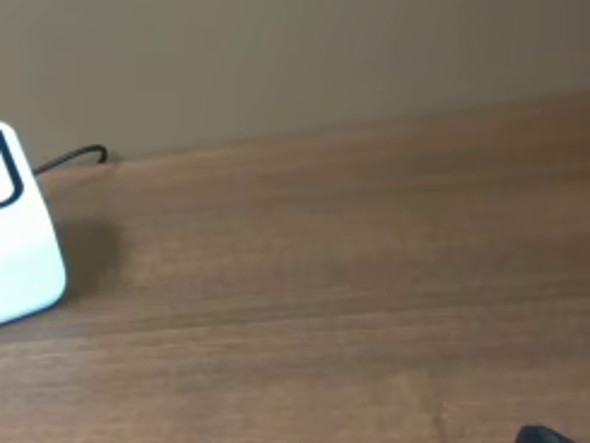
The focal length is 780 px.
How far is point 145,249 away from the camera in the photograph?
50.6cm

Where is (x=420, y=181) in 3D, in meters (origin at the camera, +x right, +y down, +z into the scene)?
(0.080, -0.027, 0.549)

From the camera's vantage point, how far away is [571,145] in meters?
0.574

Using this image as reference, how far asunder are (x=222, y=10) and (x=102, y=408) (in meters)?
0.324

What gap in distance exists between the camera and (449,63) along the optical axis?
62.3 cm

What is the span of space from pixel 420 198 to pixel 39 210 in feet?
0.798

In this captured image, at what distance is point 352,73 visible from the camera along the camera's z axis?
619 millimetres

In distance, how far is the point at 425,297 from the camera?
0.440m

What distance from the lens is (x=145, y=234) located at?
0.525 meters

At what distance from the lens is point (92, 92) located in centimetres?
60.2

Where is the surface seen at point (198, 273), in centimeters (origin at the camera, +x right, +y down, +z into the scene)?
(-6.0, 3.1, 47.8)

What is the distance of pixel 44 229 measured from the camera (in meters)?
0.438

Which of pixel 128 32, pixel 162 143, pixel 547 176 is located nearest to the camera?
pixel 547 176

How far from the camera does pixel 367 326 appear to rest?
422mm

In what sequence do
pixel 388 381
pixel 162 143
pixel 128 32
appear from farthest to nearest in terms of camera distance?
pixel 162 143 > pixel 128 32 > pixel 388 381

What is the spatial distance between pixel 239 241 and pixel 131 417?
16.1 centimetres

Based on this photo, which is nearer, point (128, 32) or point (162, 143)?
point (128, 32)

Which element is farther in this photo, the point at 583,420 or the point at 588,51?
the point at 588,51

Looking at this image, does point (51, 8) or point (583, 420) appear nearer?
point (583, 420)

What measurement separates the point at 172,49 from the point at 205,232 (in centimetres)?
16.2

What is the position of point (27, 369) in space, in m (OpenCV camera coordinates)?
(-0.144, 0.081, 0.407)

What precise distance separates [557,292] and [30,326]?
28.6cm

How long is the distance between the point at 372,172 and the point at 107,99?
0.698 ft
